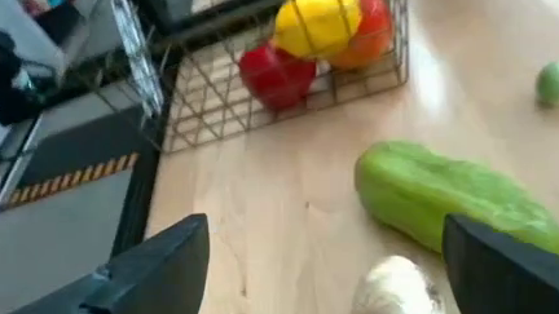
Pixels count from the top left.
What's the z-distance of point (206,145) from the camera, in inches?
16.2 in
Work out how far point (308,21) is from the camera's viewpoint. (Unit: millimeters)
319 mm
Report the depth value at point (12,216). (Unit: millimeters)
462 mm
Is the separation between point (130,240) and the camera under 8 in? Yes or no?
No
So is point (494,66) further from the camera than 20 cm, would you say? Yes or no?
Yes
